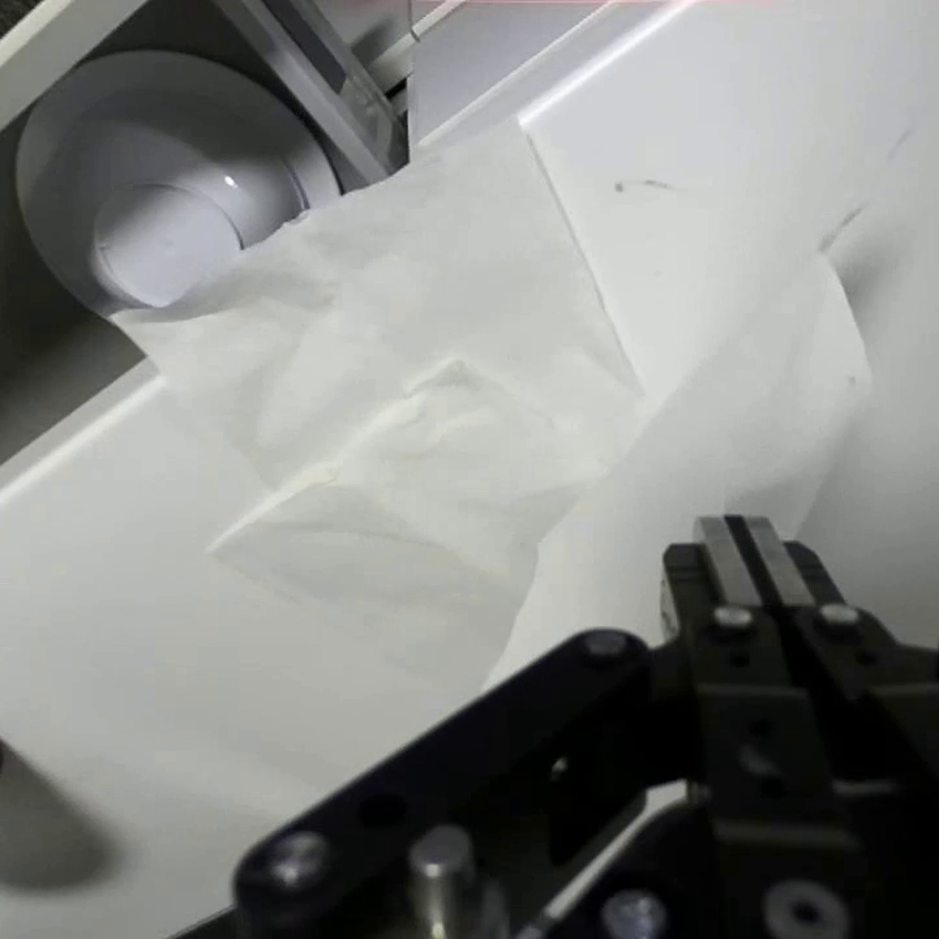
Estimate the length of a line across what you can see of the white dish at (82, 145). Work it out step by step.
Actual size ≈ 15.1 cm
Edge pixels: (34, 243), (267, 92)
Apparent size = √((267 - 34)² + (243 - 92)²) = 278 px
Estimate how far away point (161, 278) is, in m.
0.46
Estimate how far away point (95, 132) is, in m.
0.44
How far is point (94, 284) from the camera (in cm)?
48.5
